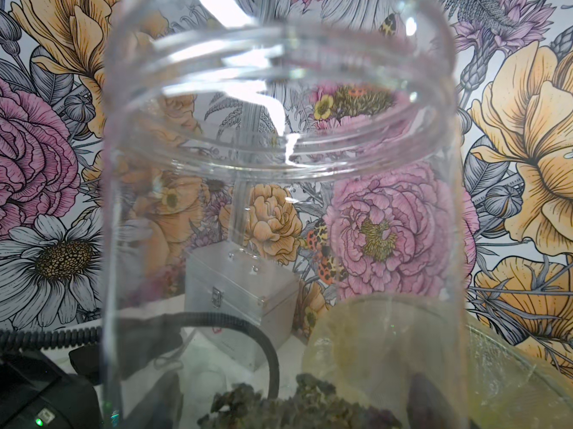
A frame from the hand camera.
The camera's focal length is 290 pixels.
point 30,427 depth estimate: 16.0 centimetres.
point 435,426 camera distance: 7.3 centimetres.
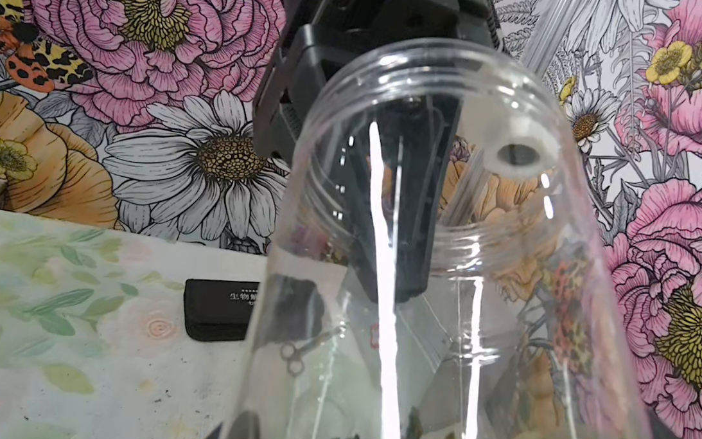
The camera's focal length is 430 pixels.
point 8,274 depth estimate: 59.4 centimetres.
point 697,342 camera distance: 41.8 centimetres.
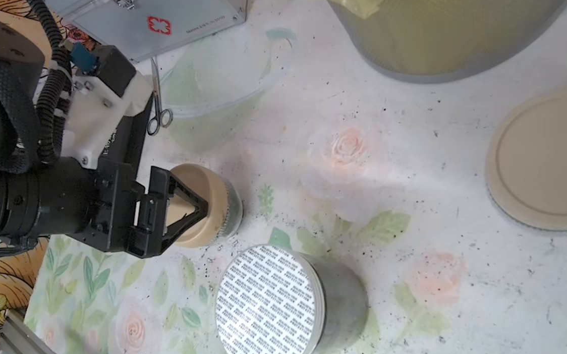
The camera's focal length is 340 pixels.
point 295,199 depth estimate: 37.6 centimetres.
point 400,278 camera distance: 29.9 centimetres.
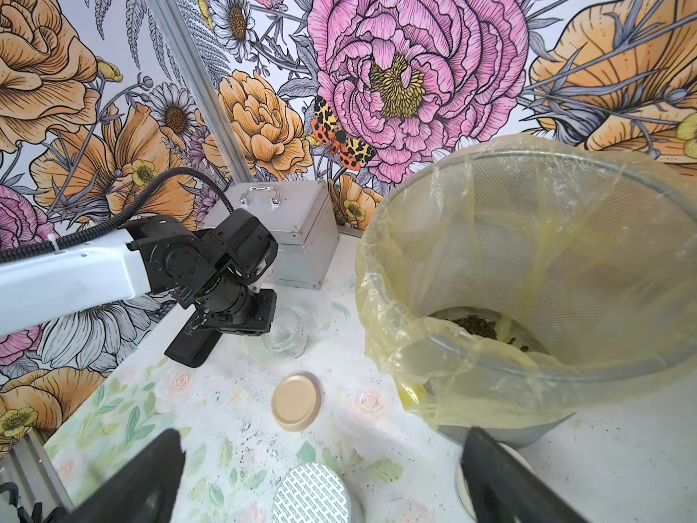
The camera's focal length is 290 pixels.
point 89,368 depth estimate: 58.9 centimetres.
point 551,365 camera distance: 20.5 centimetres.
